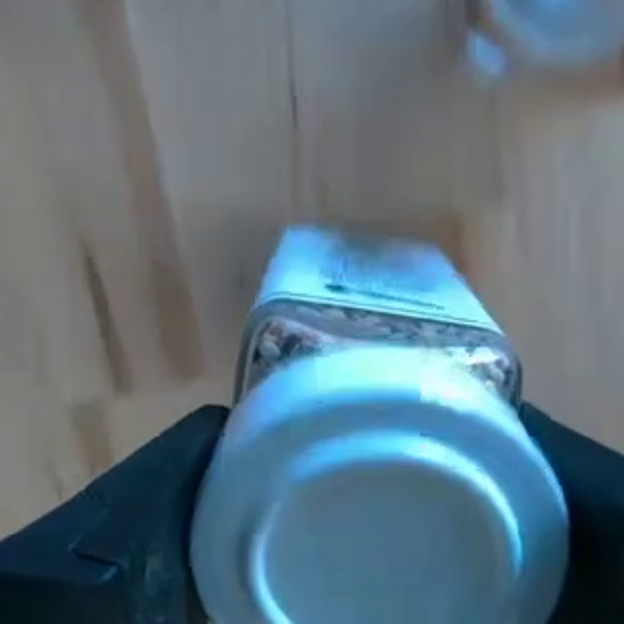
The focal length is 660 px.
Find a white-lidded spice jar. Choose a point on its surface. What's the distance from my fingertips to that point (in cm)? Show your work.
Where the fingertips would meet: at (366, 428), depth ≈ 10.9 cm
White-lidded spice jar: at (376, 496), depth ≈ 7.3 cm
Ahead = object depth − fingertip depth = 7.3 − 10.9 = -3.6 cm
Right of the fingertips ≈ -0.2 cm
Down from the fingertips ≈ 0.1 cm
Distance = √(ahead² + right² + down²) = √((-3.6)² + (-0.2)² + 0.1²) = 3.6 cm
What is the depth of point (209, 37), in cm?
16.0
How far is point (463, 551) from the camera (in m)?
0.074
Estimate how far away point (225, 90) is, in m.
0.163
